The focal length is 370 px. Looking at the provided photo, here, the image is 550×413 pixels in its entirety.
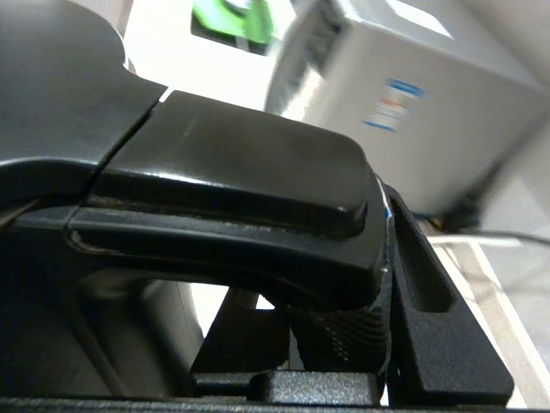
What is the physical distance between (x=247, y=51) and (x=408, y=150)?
0.499 m

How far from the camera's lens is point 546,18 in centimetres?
53.1

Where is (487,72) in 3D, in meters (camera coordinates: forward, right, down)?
(0.424, 0.257, -0.162)

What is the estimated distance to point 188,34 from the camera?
80.9cm

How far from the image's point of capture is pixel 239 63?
2.666 feet

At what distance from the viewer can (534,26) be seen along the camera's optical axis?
0.547 meters

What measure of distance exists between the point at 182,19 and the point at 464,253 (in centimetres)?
76.3

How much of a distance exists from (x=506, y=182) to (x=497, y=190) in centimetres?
2.1

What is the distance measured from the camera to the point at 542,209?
519mm

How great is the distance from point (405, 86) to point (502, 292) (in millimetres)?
376

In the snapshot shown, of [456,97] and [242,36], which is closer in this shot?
[456,97]

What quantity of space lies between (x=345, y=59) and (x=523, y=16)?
0.402m

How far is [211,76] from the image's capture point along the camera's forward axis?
74.7cm

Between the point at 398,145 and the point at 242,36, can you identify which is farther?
the point at 242,36

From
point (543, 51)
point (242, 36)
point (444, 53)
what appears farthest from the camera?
point (242, 36)

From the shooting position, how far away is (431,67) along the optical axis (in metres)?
0.409

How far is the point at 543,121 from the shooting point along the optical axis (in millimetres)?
499

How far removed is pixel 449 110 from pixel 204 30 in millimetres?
601

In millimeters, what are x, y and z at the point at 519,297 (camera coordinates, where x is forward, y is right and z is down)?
(537, 377, 141)

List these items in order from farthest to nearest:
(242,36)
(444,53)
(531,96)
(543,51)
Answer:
(242,36)
(543,51)
(531,96)
(444,53)

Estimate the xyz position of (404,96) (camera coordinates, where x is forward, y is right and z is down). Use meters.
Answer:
(0.436, 0.157, -0.133)

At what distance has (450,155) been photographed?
0.530 m
